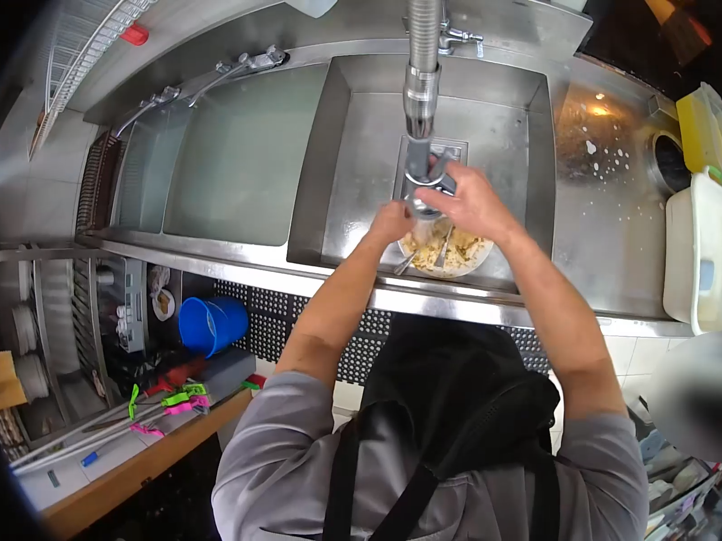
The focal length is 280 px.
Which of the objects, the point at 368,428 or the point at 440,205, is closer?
the point at 368,428

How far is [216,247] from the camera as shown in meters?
0.641

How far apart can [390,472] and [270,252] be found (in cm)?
51.9

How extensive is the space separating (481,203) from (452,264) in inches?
15.54

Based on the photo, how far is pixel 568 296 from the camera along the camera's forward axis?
263 mm

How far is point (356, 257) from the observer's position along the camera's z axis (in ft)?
1.495

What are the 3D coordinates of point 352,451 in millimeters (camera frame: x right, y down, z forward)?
(-12, 161, 210)

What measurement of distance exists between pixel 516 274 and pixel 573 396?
0.574 feet

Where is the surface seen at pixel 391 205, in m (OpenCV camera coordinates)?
(0.057, -0.125, 0.520)

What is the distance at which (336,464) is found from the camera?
195mm

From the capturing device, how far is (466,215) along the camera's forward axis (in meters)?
0.316

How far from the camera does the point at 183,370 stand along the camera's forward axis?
117.1 cm

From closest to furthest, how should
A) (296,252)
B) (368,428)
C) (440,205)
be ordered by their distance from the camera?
(368,428), (440,205), (296,252)

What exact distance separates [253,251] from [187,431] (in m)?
1.106

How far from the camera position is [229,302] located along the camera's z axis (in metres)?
1.585

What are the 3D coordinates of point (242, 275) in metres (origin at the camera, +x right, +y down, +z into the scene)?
(-0.261, 0.011, 0.573)

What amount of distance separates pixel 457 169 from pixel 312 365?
303 millimetres

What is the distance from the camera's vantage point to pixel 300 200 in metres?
0.615

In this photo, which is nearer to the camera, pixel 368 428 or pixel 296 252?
pixel 368 428

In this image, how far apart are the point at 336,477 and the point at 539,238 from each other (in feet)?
2.059

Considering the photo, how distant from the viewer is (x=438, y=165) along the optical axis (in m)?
0.307

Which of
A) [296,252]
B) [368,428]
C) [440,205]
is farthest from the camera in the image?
[296,252]
